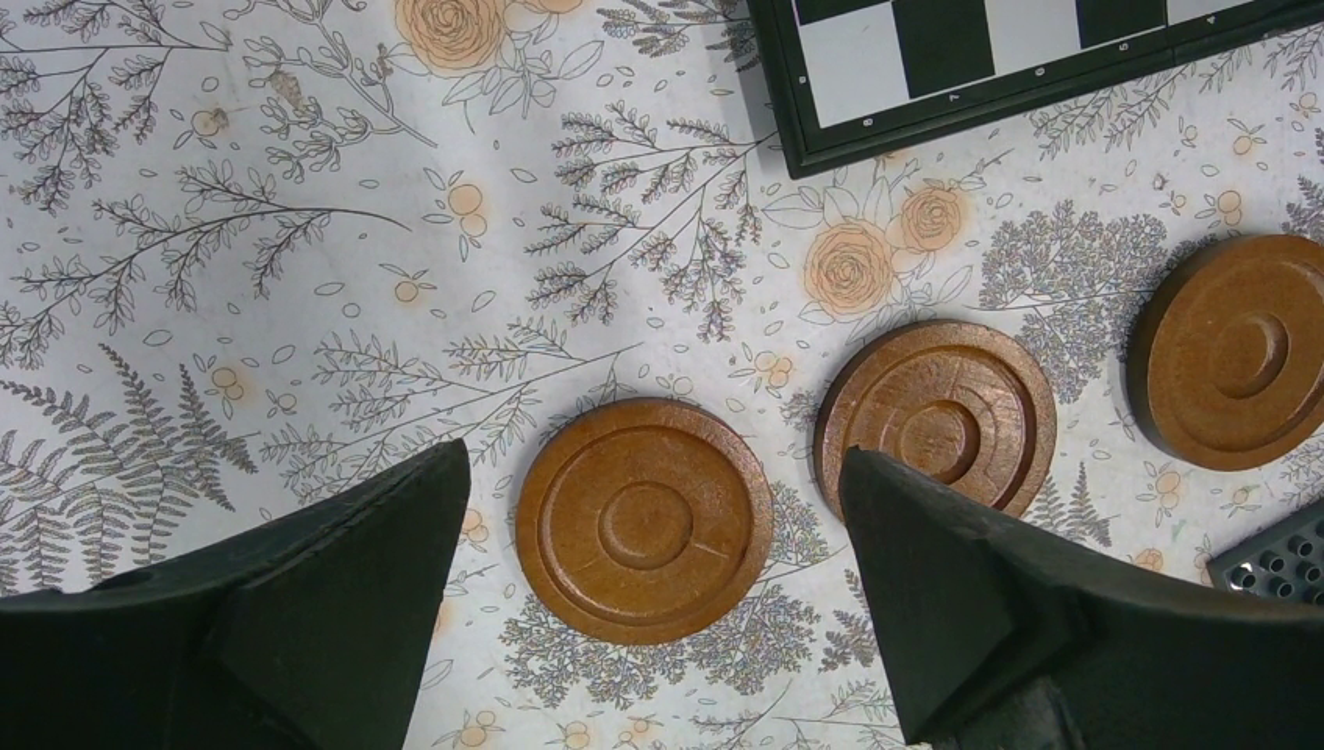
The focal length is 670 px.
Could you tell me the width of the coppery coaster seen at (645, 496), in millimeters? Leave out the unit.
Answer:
108
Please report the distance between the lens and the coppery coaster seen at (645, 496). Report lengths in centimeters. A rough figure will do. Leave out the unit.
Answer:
28
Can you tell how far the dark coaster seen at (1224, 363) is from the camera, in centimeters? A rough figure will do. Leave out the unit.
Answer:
31
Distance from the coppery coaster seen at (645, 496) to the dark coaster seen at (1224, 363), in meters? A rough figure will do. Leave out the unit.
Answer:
0.27
